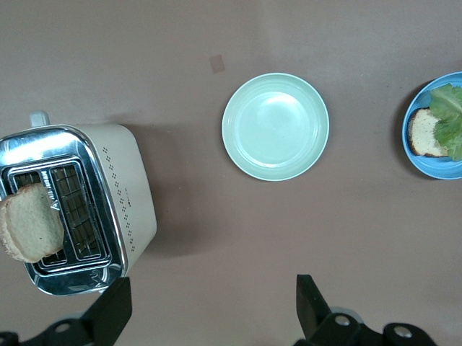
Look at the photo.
Q1. If the photo were flipped upside down, which of the toaster @ x=89, y=166 or the bread slice @ x=31, y=226 would end up nearer the top edge?
A1. the bread slice

Q2. Tearing strips off a print of this image starting at its bottom, which of the bread slice @ x=31, y=226 or the toaster @ x=89, y=166 is torn away first?
A2. the bread slice

Q3. Rotating the image by a full turn, which half holds the toaster @ x=89, y=166, right or left?
A3. left

Q4. Would the bread slice @ x=31, y=226 have to move leftward in the picture to reach its centre?
A4. no

